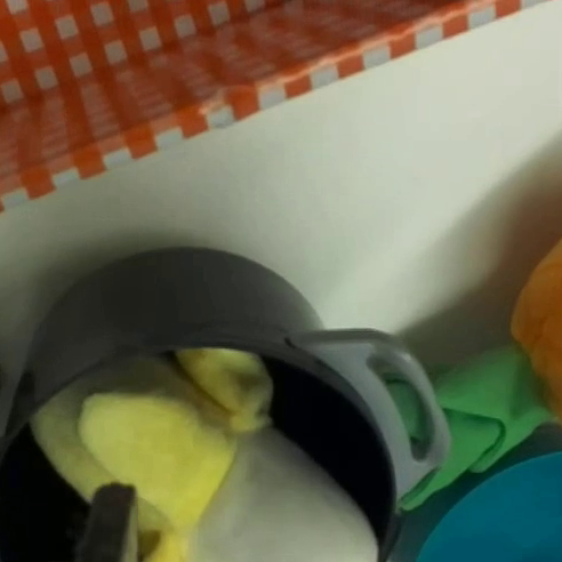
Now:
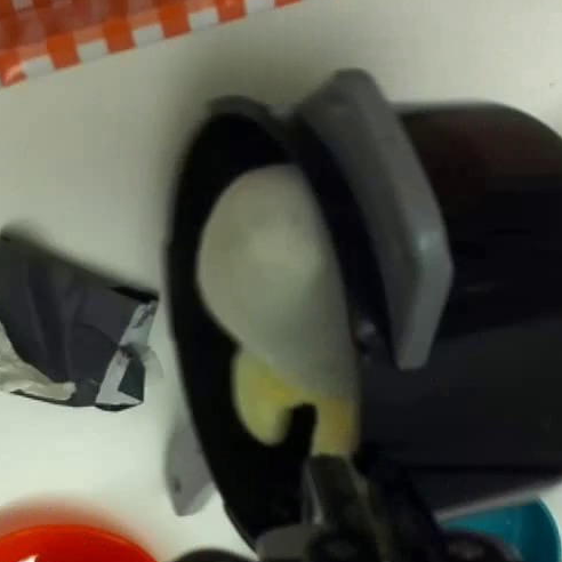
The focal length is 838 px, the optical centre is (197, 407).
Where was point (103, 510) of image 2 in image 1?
hidden
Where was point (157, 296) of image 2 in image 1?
hidden
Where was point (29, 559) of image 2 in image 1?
out of view
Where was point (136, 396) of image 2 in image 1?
hidden
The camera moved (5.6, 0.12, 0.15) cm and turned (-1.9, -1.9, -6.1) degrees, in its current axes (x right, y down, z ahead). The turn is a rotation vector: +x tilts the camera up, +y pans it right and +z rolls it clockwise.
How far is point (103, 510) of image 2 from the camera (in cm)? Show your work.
In image 1: hidden, so can't triangulate
Depth: about 34.0 cm
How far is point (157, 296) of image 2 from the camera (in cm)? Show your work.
In image 1: hidden, so can't triangulate
Depth: about 29.8 cm
